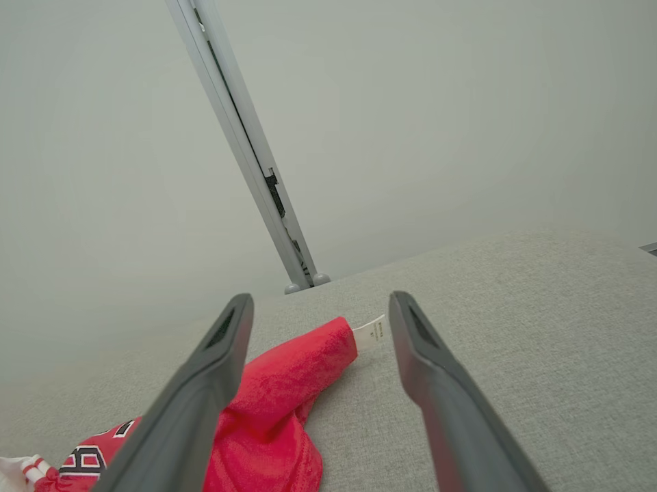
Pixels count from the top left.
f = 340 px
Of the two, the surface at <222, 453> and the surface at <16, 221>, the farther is the surface at <16, 221>.
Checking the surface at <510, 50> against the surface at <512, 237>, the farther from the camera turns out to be the surface at <510, 50>.
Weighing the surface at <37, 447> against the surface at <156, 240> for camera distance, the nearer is the surface at <37, 447>.
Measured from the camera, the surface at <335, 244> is 76 centimetres away.
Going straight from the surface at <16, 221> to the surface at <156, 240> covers 30 centimetres.
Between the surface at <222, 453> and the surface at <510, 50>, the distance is 75 centimetres.
